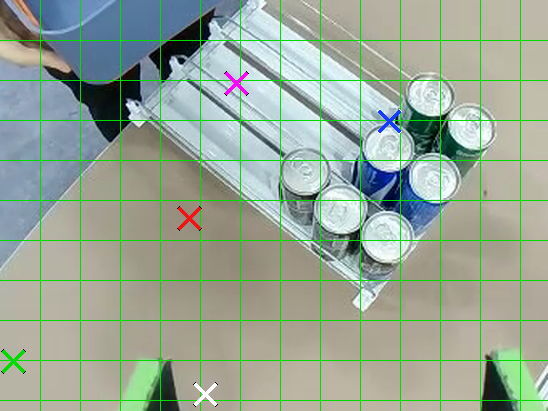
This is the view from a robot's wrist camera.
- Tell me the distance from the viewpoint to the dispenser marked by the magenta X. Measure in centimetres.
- Roughly 73.4 cm
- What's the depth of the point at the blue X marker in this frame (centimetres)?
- Roughly 71.2 cm
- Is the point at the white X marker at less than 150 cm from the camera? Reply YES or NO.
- YES
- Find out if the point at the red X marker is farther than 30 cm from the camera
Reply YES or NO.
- YES
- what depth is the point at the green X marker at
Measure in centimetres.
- Roughly 64.9 cm
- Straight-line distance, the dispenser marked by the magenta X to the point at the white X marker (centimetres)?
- Roughly 38.5 cm
